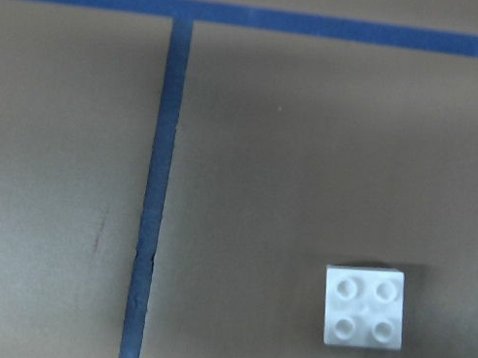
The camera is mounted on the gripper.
Determine whether the block seen at (x=364, y=297) is wider than 4.7 cm.
=> no
